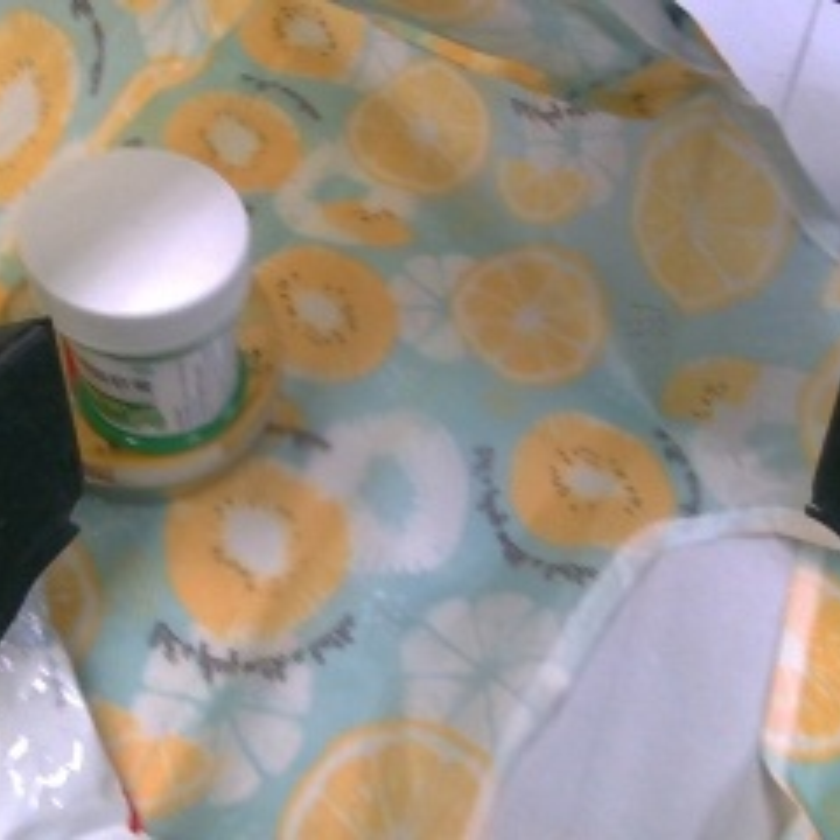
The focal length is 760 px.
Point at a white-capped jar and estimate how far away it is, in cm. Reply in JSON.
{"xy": [134, 229], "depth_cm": 13.8}
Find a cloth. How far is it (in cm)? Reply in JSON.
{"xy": [551, 264], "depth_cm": 24.3}
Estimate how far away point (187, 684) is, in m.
0.173
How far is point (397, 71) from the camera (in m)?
0.271
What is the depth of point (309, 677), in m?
0.179
